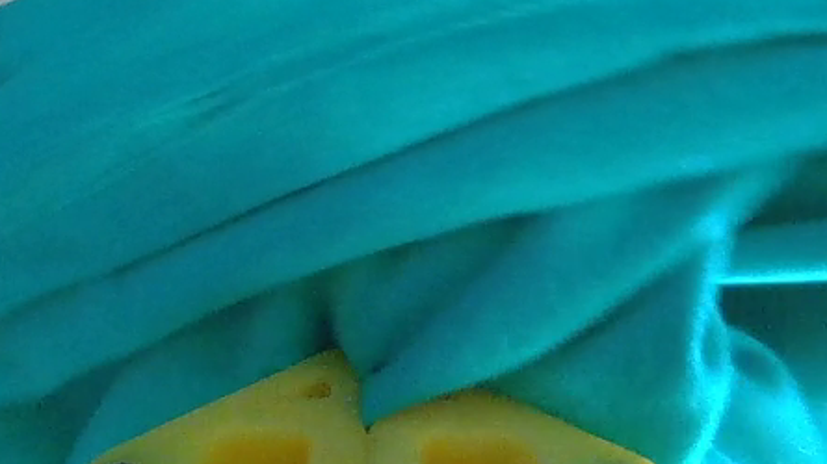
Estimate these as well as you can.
[request] The shirt @ <415, 54>: how far above or below the gripper axis, as the wrist camera sees it in millimetres?
[reply] 42 mm up.
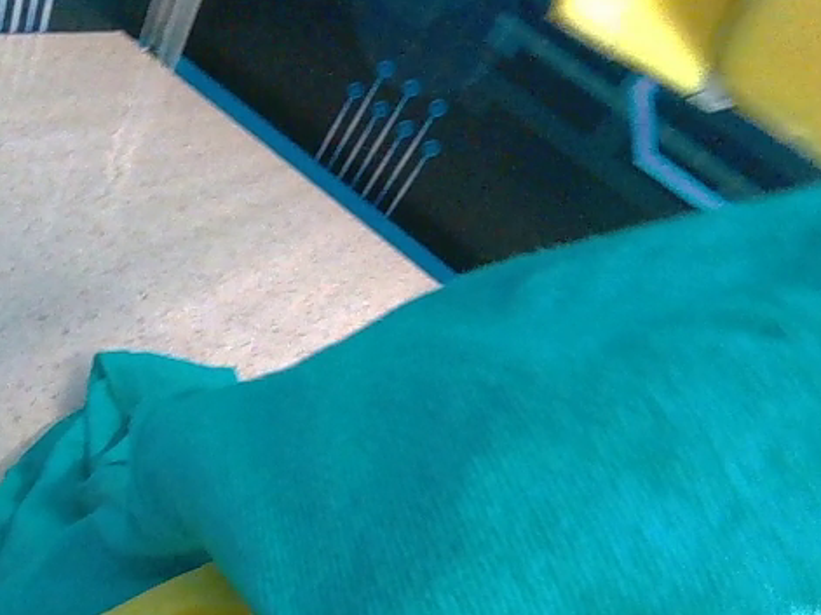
[request] The t-shirt @ <541, 483>: how far above or below the gripper axis, as the wrist camera sees it in millimetres?
[reply] 35 mm up.
